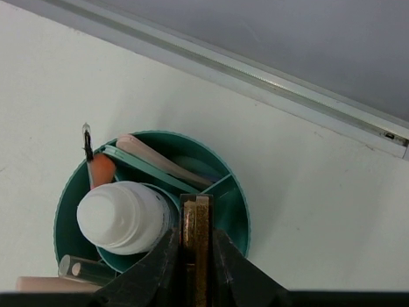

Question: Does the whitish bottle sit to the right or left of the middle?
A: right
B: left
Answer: B

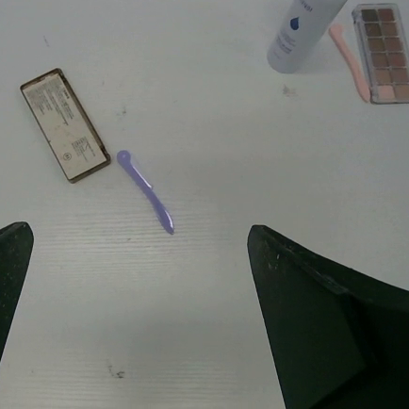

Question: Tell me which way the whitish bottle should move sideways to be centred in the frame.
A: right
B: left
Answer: B

